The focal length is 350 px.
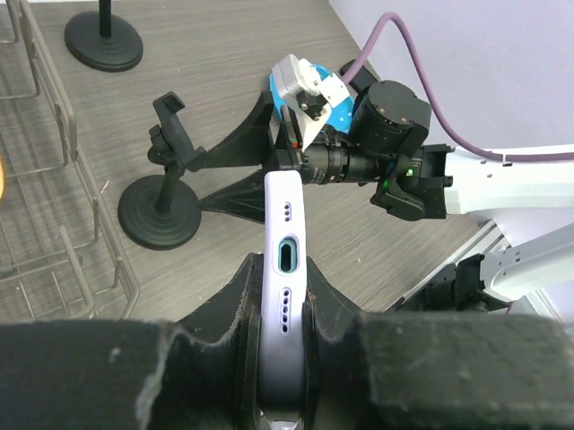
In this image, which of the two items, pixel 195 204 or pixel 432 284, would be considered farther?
pixel 432 284

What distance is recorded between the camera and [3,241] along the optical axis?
409 mm

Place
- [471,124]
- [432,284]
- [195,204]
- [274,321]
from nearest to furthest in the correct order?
[274,321] < [195,204] < [432,284] < [471,124]

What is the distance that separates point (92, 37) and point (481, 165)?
57.7 centimetres

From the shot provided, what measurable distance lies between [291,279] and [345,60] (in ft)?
2.724

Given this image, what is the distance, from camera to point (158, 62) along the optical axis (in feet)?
1.953

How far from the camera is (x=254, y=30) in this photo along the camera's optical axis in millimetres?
726

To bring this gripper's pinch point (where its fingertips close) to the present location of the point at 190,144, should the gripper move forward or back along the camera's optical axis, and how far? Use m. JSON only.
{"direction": "forward", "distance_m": 0.181}

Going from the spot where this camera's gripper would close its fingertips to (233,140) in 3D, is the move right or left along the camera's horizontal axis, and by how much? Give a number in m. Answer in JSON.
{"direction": "left", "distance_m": 0.056}

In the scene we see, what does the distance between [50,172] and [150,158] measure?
211 millimetres

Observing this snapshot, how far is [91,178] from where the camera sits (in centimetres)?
32.5

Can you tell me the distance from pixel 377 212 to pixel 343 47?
0.426 metres

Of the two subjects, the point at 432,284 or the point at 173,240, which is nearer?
the point at 173,240

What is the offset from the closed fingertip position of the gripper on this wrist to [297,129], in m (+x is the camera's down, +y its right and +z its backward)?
(-0.103, 0.012, -0.191)

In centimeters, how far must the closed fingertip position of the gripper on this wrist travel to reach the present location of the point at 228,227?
39.9

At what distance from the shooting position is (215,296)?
9.5 cm

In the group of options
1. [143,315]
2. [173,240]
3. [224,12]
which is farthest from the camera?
[224,12]

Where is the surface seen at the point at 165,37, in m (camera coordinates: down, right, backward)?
(-0.320, -0.218, -0.621)

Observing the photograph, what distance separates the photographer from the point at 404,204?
0.384 metres

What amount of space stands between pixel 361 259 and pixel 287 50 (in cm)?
46.6

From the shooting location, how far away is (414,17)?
2.566 feet

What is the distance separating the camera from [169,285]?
47.1cm

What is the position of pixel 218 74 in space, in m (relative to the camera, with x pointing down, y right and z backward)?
(-0.260, -0.127, -0.640)

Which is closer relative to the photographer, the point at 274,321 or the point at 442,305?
the point at 274,321

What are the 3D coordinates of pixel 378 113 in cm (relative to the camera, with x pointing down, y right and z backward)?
(-9.4, 8.2, -31.8)

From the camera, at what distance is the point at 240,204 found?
375 millimetres

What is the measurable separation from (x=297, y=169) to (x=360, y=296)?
34.2 centimetres
